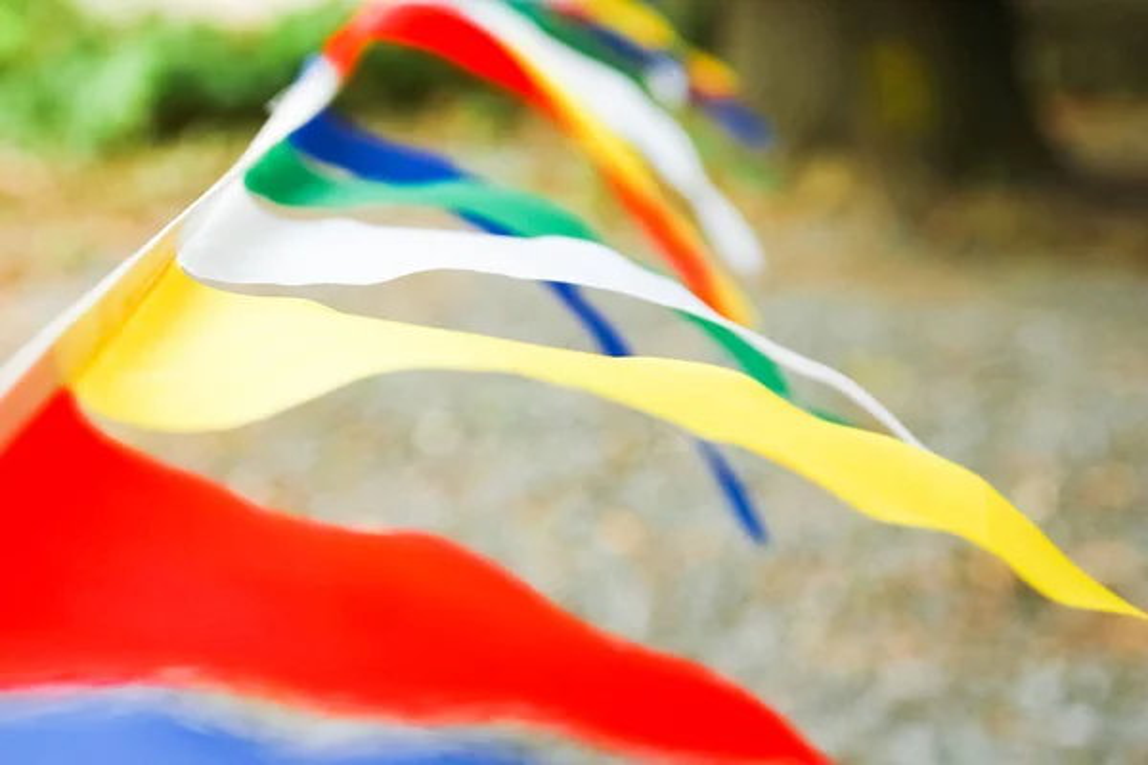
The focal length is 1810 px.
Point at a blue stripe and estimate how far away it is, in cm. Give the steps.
Pixel: (439, 169)
Edge pixels: (328, 111), (764, 528)
Size in the image = √((764 - 328)² + (528 - 111)²) = 603 px
Physical size ≈ 27.1 cm
Distance = focal length × physical size / size in the image = 1810 × 27.1 / 603 = 81.3 cm
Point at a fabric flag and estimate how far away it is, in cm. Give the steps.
Pixel: (467, 205)
Edge pixels: (303, 129), (762, 523)
Size in the image = √((762 - 303)² + (523 - 129)²) = 605 px
Physical size ≈ 23.8 cm
Distance = focal length × physical size / size in the image = 1810 × 23.8 / 605 = 71.2 cm
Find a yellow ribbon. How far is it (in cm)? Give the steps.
Pixel: (716, 404)
Edge pixels: (127, 327), (1137, 611)
Size in the image = √((1137 - 127)² + (611 - 327)²) = 1049 px
Physical size ≈ 31.1 cm
Distance = focal length × physical size / size in the image = 1810 × 31.1 / 1049 = 53.7 cm
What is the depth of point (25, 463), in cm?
53.5
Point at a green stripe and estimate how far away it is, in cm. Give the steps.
Pixel: (471, 201)
Edge pixels: (268, 152), (789, 389)
Size in the image = √((789 - 268)² + (389 - 152)²) = 572 px
Physical size ≈ 21.8 cm
Distance = focal length × physical size / size in the image = 1810 × 21.8 / 572 = 69.0 cm
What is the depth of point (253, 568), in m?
0.540
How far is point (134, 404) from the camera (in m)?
0.542
